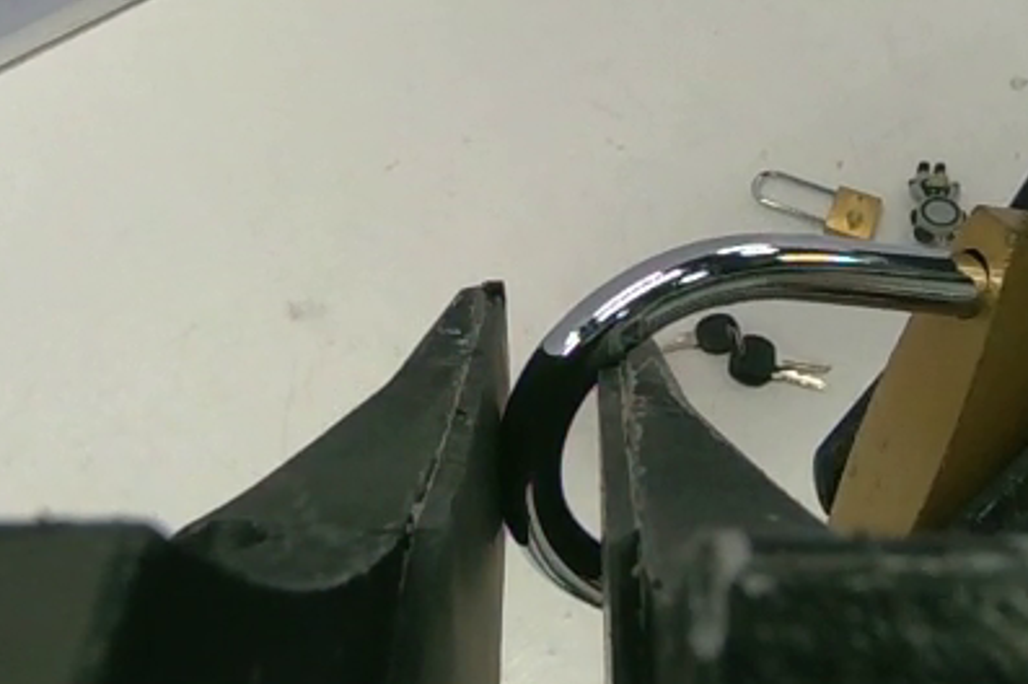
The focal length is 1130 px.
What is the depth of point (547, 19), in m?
0.707
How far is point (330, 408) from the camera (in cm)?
59.1
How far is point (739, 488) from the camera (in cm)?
8.5
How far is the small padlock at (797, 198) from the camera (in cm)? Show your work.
True span ≈ 7.4 cm
Edge pixels: (750, 187), (879, 219)
Apparent span = √((879 - 750)² + (219 - 187)²) = 133 px
Distance = focal length · true span / apparent span = 1130 · 7.4 / 133 = 62.9 cm
